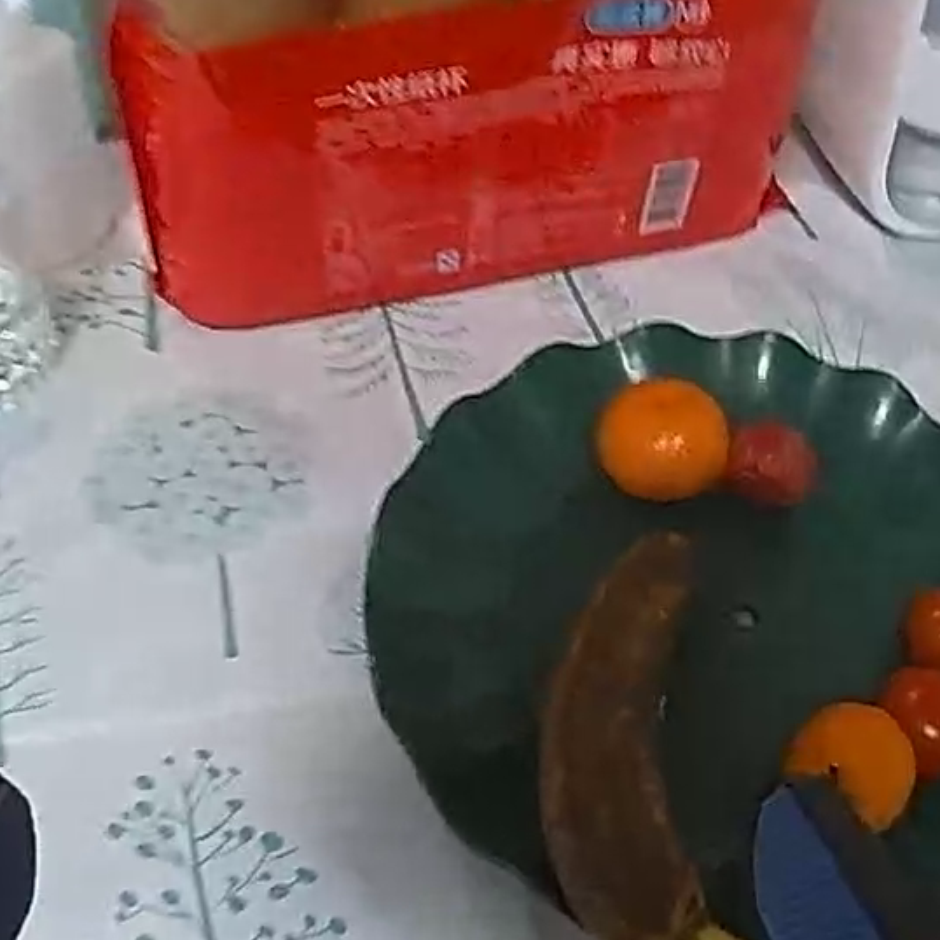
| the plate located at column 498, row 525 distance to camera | 36.3 centimetres |
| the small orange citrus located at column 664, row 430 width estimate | 4.7 centimetres |
